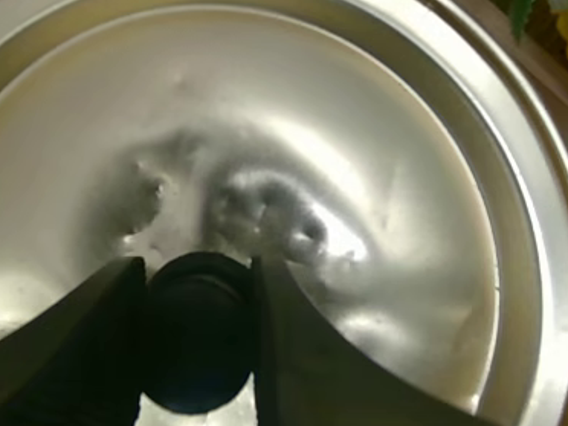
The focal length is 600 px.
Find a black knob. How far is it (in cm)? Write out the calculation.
Pixel: (202, 345)
Endpoints: (198, 252), (198, 414)
Apparent size = 414 - 252 = 162 px
True size: about 3.1 cm
Depth = focal length * true size / apparent size = 600 * 3.1 / 162 = 11.5 cm
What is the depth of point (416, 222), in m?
0.142
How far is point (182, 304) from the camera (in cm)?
11.4
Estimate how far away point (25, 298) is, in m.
0.143
